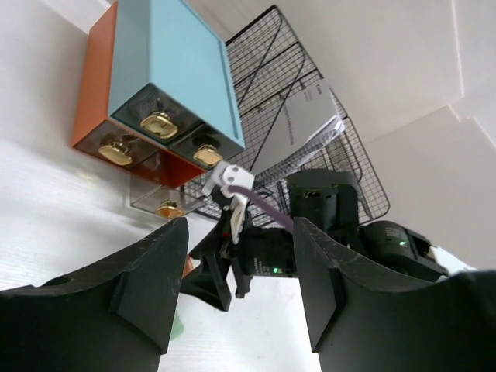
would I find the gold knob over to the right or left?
Left
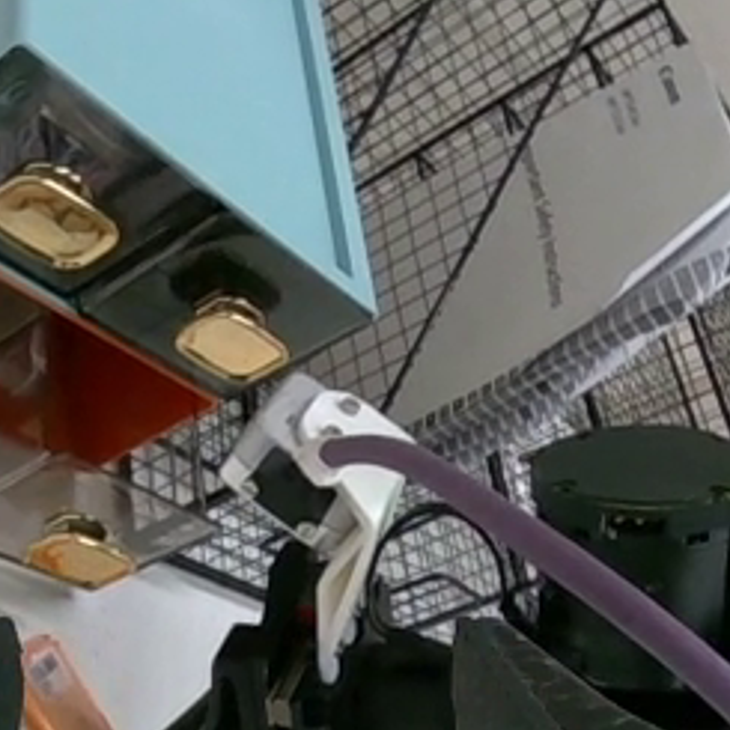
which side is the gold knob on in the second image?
Left
